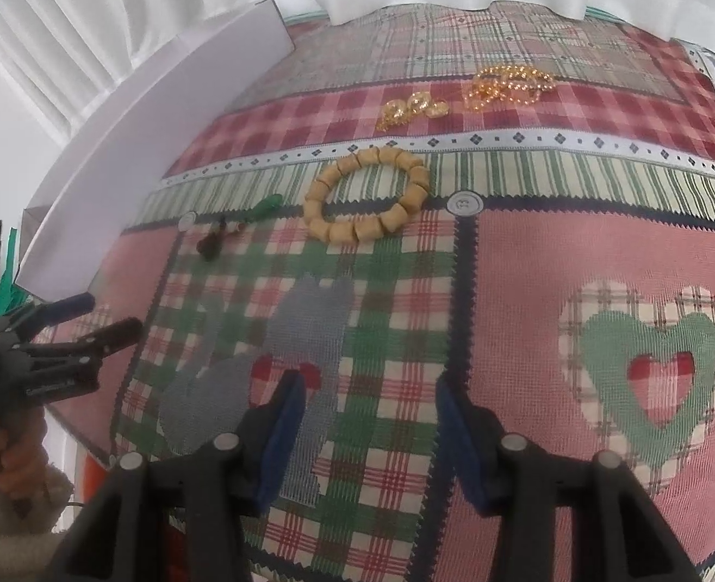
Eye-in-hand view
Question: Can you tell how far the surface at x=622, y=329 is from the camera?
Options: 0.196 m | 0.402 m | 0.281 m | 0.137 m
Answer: 0.137 m

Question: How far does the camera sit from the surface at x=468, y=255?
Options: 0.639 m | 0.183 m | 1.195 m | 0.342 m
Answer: 0.183 m

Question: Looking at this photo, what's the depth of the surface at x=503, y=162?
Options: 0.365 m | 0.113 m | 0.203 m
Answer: 0.203 m

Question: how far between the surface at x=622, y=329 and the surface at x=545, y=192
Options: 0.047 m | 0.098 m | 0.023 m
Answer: 0.098 m

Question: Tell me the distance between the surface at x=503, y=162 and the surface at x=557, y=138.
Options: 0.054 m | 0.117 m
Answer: 0.054 m

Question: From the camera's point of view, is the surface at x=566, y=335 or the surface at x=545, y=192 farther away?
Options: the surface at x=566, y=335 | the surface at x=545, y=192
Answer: the surface at x=545, y=192

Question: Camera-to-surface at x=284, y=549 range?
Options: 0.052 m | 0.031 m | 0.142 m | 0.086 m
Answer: 0.142 m

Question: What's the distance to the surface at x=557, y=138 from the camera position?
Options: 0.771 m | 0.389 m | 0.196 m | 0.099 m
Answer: 0.196 m

